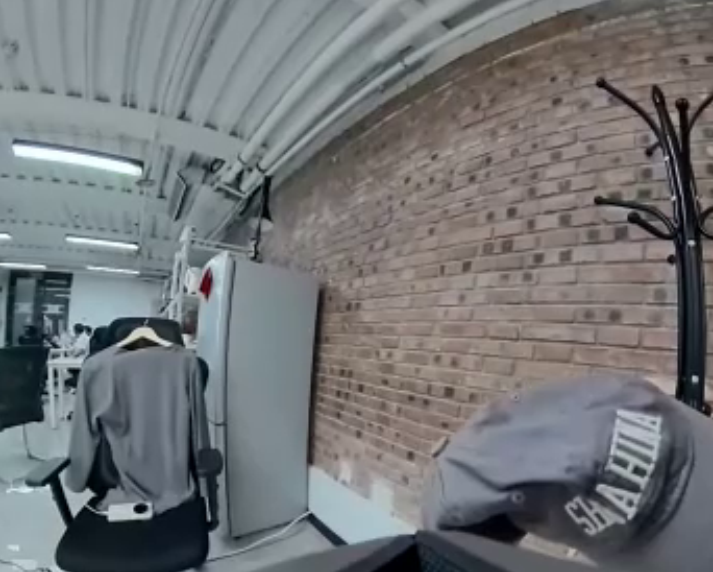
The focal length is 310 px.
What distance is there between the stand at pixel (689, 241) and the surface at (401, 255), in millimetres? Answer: About 1171 mm.
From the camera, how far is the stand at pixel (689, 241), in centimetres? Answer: About 40.3 cm.
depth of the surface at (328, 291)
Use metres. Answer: About 1.984 m.
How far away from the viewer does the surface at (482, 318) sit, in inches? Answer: About 42.2 in.
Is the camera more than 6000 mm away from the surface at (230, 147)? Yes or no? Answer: No.
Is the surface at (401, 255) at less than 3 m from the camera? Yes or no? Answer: Yes.
